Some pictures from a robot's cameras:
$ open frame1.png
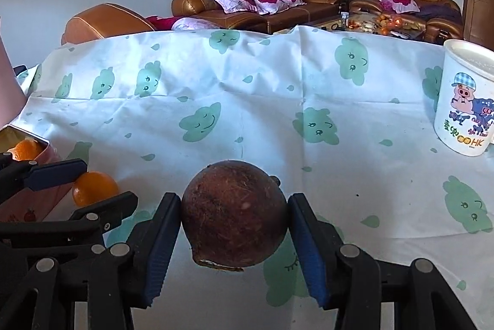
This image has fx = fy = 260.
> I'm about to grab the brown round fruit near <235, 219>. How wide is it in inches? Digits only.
1.8
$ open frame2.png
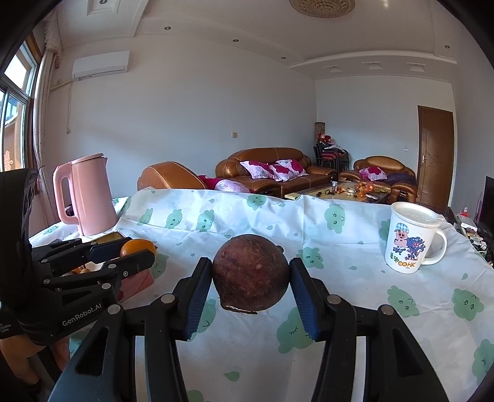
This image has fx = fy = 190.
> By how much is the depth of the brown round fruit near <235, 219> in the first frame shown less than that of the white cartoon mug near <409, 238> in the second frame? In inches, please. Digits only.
4.2
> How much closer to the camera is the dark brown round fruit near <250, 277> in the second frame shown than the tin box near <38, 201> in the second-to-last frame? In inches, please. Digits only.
3.3
